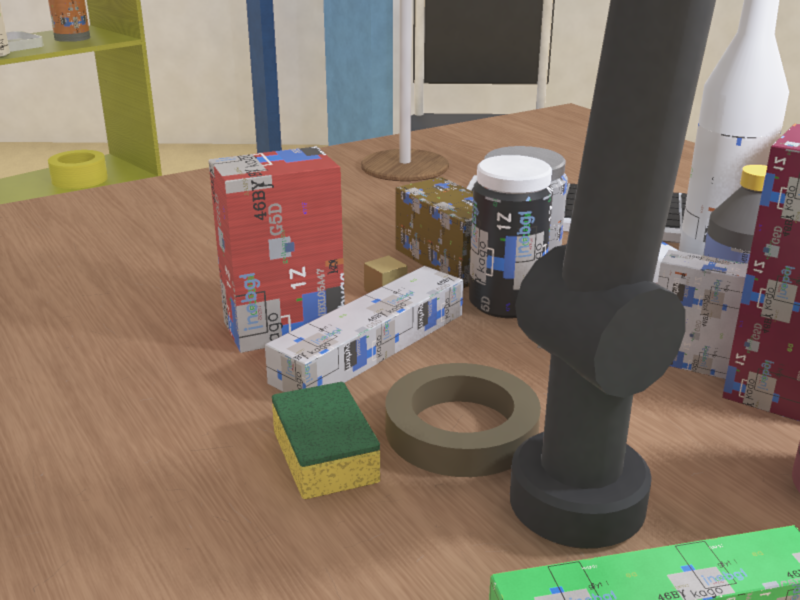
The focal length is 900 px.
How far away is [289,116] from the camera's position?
403.7 cm

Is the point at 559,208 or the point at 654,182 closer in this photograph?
the point at 654,182

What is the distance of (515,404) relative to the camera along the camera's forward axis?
661mm

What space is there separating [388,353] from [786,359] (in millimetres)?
313

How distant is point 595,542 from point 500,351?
251mm

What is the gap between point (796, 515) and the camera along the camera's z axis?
588 millimetres

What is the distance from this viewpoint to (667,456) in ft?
2.11

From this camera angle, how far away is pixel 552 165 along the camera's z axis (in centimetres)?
89.6

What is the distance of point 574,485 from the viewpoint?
1.831 ft

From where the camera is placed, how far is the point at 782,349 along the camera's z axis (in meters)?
0.67

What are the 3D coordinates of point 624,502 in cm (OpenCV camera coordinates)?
(13.7, 12.3, 54.8)

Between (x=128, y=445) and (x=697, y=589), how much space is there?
401 mm

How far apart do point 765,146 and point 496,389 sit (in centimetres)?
37.4

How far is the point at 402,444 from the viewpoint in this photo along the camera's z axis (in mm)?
636

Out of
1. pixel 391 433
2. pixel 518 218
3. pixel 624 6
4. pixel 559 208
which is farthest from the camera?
pixel 559 208

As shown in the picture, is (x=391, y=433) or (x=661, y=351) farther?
(x=391, y=433)

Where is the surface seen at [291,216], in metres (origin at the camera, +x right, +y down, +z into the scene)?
(-0.089, -0.069, 0.739)
